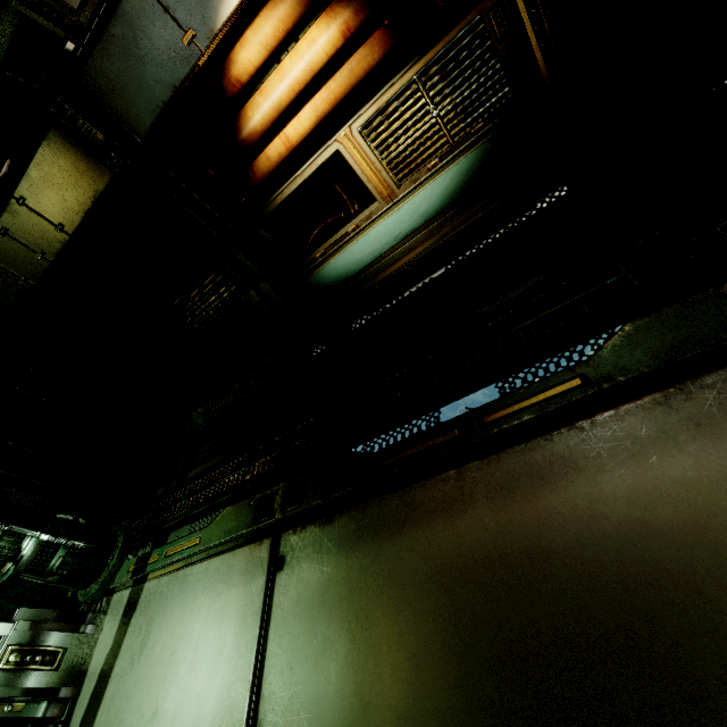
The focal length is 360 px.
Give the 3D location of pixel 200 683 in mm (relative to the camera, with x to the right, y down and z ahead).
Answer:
(-1169, 2294, 2607)

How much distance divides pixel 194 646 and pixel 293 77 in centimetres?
484

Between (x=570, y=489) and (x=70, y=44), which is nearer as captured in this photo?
(x=570, y=489)

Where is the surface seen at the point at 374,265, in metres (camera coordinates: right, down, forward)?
(0.10, -0.95, 3.51)

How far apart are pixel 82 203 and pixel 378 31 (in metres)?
3.44

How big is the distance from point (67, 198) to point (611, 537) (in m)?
5.42

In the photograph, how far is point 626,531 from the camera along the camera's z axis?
5.13ft

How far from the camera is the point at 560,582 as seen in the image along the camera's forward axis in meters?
1.61

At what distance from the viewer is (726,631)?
4.09 ft

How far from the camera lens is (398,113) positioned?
11.2 ft

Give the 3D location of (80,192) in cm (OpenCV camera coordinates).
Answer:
(-298, -180, 383)

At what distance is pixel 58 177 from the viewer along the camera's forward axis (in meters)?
3.72

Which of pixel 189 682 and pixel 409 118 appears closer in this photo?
pixel 189 682

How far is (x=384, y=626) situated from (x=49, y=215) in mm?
5105

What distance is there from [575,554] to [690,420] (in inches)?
31.2

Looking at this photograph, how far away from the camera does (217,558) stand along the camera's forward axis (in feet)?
10.8

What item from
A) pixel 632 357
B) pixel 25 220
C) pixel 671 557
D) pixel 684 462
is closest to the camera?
pixel 671 557

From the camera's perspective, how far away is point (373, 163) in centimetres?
369

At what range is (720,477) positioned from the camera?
147 centimetres

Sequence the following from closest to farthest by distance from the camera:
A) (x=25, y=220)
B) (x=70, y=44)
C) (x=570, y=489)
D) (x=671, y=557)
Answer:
(x=671, y=557) < (x=570, y=489) < (x=70, y=44) < (x=25, y=220)

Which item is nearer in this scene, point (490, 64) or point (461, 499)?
point (461, 499)

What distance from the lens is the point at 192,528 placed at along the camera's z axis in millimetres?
3967

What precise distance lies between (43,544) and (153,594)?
4.87ft
